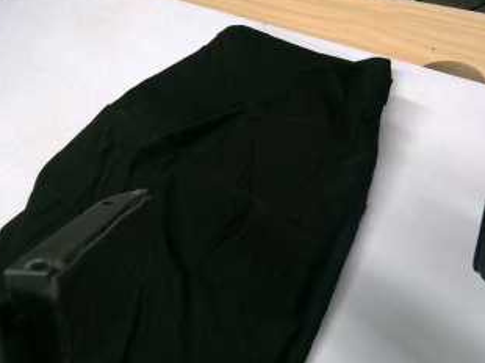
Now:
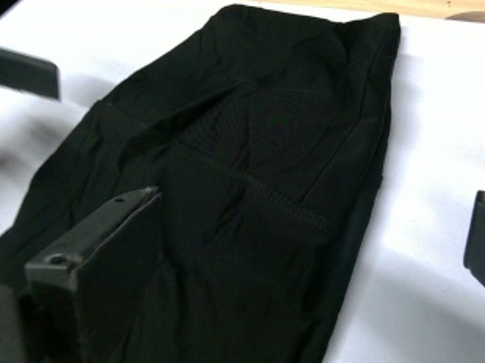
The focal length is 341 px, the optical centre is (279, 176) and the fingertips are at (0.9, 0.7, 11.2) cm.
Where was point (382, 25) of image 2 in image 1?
[377, 74]
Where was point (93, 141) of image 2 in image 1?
[104, 145]
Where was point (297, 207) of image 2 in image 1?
[295, 227]
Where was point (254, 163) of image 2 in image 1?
[258, 183]
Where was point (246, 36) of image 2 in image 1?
[252, 59]
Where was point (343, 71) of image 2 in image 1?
[340, 109]
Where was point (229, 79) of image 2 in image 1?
[235, 98]
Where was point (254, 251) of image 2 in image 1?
[254, 261]
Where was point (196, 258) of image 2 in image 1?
[201, 263]
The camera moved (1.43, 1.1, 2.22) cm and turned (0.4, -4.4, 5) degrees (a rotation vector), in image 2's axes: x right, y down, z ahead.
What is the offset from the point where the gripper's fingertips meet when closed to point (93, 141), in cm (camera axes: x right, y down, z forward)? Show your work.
In image 1: (104, 145)
Lens distortion: small
With the camera's turn undone = (104, 145) rotated by (-0.4, 4.4, -5) degrees = (134, 162)
Parallax in x = 134 − 93 = 41 px
Pixels from centre = 134 − 279 = -145 px
Depth = (focal length × move right − pixels from centre × move ahead) / parallax = (341 × 1.43 − (-145) × 2.22) / 41 = (487.63 − (-321.9)) / 41 = 809.53 / 41 = 19.7 cm
Right of the camera = (x − centre x) × depth / focal length = (93 − 279) × 19.7 / 341 = -10.7 cm
Down from the camera = (y − centre y) × depth / focal length = (141 − 176) × 19.7 / 341 = -2.0 cm
Offset = (right, down, depth) − fingertips = (-10.7, -2.0, 19.7) − (0.9, 0.7, 11.2) = (-11.6, -2.7, 8.5) cm
Between the fingers? no
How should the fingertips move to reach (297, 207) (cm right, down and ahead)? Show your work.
In image 1: (295, 227)
Lens distortion: small
With the camera's turn undone = (295, 227) rotated by (-0.4, 4.4, -5) degrees = (326, 227)
Parallax in x = 326 − 297 = 29 px
Pixels from centre = 326 − 279 = 47 px
Depth = (focal length × move right − pixels from centre × move ahead) / parallax = (341 × 1.43 − 47 × 2.22) / 29 = (487.63 − 104.34) / 29 = 383.29 / 29 = 13.2 cm
Right of the camera = (x − centre x) × depth / focal length = (297 − 279) × 13.2 / 341 = 0.7 cm
Down from the camera = (y − centre y) × depth / focal length = (207 − 176) × 13.2 / 341 = 1.2 cm
Offset = (right, down, depth) − fingertips = (0.7, 1.2, 13.2) − (0.9, 0.7, 11.2) = (-0.2, 0.5, 2.0) cm
Between the fingers? no
